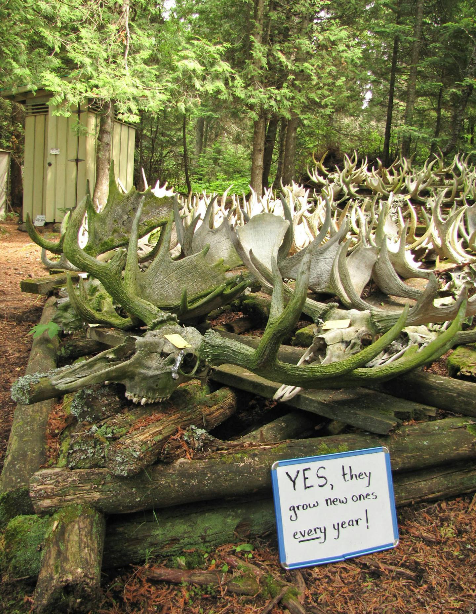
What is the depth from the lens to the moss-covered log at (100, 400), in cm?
272.5
